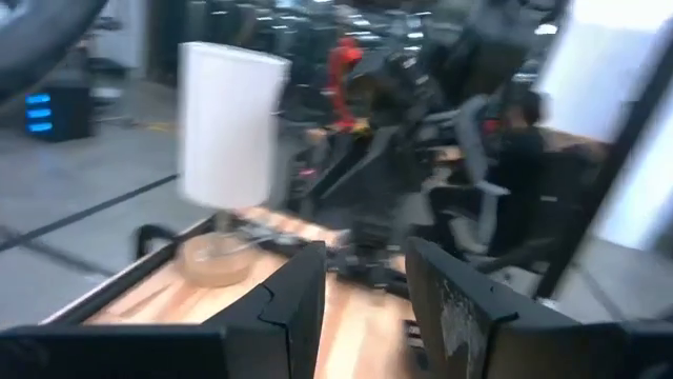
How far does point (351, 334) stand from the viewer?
2.017 feet

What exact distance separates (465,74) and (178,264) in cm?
61.8

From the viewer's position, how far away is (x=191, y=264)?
0.64 m

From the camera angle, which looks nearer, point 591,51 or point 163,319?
point 163,319

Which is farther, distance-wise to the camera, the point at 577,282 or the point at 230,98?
the point at 577,282

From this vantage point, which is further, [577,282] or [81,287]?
[577,282]

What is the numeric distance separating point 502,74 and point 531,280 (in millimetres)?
556

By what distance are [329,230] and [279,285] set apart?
882 mm

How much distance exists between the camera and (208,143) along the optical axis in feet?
1.78

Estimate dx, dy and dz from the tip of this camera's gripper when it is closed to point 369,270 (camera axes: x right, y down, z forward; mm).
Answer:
(58, 152, 646)

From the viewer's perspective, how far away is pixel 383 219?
0.69 m

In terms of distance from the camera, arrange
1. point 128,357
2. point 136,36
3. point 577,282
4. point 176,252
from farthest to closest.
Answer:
point 136,36
point 577,282
point 176,252
point 128,357

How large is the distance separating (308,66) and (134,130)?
217.9 centimetres

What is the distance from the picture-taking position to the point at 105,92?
4.43 m

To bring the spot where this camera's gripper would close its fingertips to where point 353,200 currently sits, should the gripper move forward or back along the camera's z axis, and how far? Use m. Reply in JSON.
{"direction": "forward", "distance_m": 0.170}

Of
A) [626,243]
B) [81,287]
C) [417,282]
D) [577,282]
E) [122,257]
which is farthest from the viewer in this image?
[626,243]

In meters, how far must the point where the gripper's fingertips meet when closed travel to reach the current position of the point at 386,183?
0.18

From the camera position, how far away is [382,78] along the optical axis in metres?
0.29

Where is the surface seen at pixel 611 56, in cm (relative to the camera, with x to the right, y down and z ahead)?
(242.8, -121.5, 299.8)

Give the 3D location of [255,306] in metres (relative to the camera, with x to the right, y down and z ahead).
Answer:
(-0.016, 0.021, 0.063)

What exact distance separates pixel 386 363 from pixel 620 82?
3.73 meters

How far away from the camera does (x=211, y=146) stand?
0.54 meters

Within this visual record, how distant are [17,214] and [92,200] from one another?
40.2cm

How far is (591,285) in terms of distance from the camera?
296.9 centimetres

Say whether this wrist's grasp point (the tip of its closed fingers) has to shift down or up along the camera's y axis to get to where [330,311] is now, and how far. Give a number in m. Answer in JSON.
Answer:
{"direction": "down", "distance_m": 0.209}

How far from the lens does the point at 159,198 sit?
2.68 metres

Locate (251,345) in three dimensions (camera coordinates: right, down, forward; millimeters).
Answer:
(-10, 18, 40)
